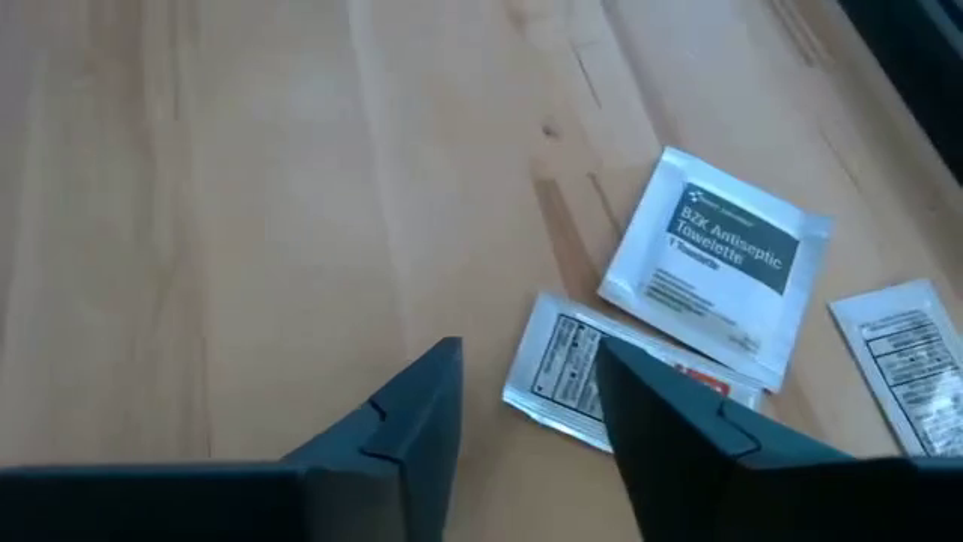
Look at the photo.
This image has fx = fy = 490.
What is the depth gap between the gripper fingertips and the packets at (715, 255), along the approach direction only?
37 millimeters
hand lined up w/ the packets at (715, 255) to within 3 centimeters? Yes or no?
no
